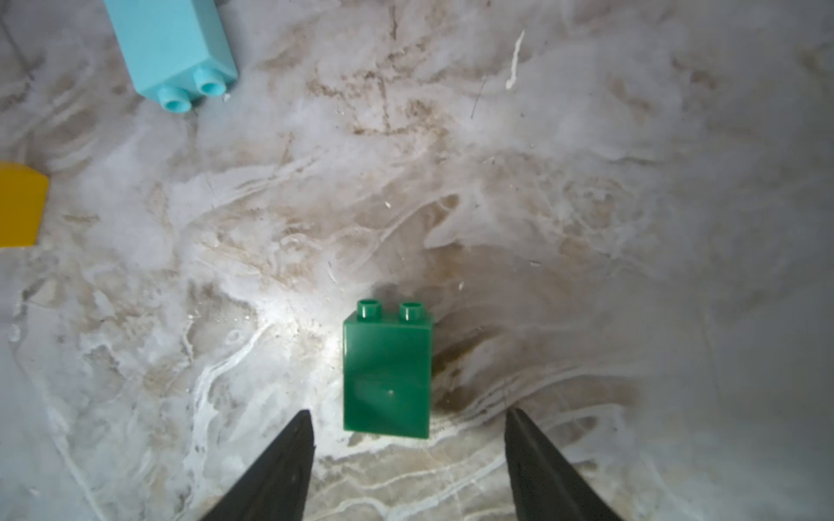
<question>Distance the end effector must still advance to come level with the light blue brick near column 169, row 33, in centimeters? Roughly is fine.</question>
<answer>6 cm</answer>
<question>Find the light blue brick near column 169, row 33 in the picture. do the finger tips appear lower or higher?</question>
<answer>Lower</answer>
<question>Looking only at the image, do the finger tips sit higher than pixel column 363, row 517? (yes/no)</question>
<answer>Yes</answer>
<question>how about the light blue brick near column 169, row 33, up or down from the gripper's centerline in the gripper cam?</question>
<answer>Up</answer>
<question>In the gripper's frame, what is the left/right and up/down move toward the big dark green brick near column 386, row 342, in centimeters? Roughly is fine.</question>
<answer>Left by 1 cm, then up by 2 cm</answer>
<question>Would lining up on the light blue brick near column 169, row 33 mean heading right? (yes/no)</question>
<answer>No</answer>
